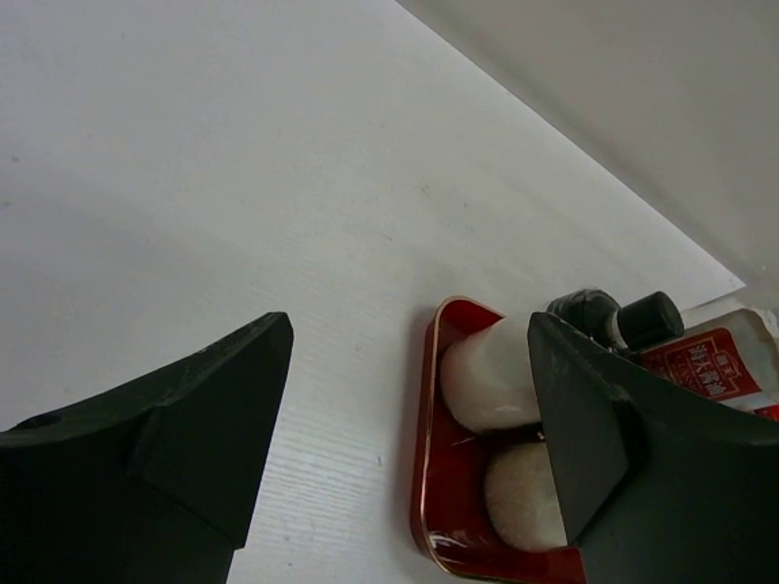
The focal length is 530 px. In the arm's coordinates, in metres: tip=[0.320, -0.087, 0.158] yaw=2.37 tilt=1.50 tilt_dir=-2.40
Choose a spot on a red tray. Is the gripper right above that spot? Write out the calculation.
Red tray: at (428, 516)
Where the gripper would land: (215, 441)
Offset right in the image ≈ 0.124 m
Offset up in the image ≈ -0.020 m
Image right, in the arm's axes = (cos(yaw), sin(yaw)) = (cos(2.37), sin(2.37)) = (-0.717, 0.697)
Image up, in the arm's axes = (-sin(yaw), cos(yaw)) = (-0.697, -0.717)
Move = offset right · image right + offset up · image up = 0.124 · (-0.717, 0.697) + (-0.020) · (-0.697, -0.717) = (-0.075, 0.101) m
New position = tip + move = (0.320, -0.087) + (-0.075, 0.101) = (0.245, 0.014) m
Distance to move = √((-0.075)² + 0.101²) = 0.126 m
Lined up (within 0.02 m)? 0.126 ≥ 0.02, so no
